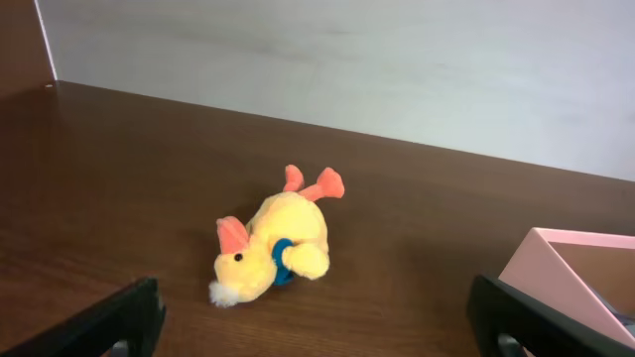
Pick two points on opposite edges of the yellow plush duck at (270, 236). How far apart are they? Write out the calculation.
Actual size ≈ 9.6 cm
Edge pixels: (217, 230), (326, 243)
Size in pixels = √((326 − 217)² + (243 − 230)²) = 110 px
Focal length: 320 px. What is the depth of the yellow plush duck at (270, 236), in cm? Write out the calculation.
Depth = focal length × actual size / size in pixels = 320 × 9.6 / 110 = 27.9 cm
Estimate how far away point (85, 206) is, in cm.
34.0
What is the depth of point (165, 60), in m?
0.597
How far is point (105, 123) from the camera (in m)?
0.508
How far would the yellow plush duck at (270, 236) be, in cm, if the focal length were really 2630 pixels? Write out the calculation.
Depth = focal length × actual size / size in pixels = 2630 × 9.6 / 110 = 229.5 cm
